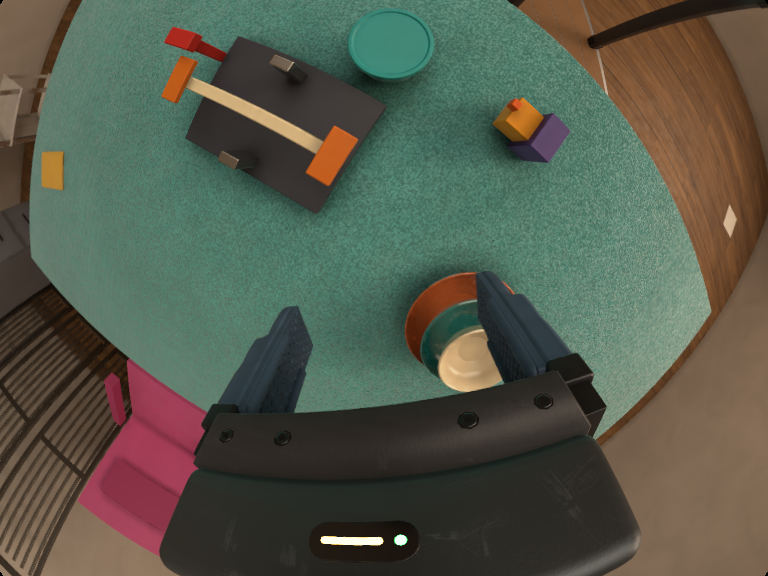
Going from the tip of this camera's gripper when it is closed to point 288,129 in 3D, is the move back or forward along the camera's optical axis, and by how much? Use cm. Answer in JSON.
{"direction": "forward", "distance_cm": 11.7}

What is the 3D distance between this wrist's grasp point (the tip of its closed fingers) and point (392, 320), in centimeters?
34.0

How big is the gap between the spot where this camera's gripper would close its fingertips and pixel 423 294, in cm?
26.4

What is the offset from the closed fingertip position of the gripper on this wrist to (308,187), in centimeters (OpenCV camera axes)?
(-10.7, -15.2, 22.0)

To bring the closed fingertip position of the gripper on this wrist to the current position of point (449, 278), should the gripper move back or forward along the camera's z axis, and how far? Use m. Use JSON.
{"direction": "forward", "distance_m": 0.247}

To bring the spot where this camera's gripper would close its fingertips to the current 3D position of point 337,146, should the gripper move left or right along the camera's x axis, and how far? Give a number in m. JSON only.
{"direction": "left", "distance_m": 0.051}

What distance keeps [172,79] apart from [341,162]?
26.0cm

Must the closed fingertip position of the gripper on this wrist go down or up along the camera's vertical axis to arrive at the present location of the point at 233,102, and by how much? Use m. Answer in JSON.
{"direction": "up", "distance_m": 0.227}

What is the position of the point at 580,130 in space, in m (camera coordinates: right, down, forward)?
(0.316, -0.253, 0.338)

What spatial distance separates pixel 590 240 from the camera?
417 millimetres

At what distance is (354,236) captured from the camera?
1.405 ft

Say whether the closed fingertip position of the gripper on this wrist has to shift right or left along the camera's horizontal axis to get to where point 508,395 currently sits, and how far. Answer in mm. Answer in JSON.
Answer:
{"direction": "right", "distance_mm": 26}

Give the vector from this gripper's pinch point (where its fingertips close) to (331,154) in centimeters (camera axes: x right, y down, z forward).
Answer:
(-5.7, -15.2, 12.1)

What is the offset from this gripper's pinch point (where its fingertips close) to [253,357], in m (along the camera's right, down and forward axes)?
(-0.058, 0.016, -0.042)

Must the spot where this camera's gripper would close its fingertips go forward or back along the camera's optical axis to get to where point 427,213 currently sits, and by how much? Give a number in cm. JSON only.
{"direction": "forward", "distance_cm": 25.8}

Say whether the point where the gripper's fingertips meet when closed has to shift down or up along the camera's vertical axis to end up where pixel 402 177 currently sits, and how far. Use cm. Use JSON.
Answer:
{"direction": "up", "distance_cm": 17.0}

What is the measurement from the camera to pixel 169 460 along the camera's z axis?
0.968 metres

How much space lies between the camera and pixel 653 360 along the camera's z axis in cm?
54.8
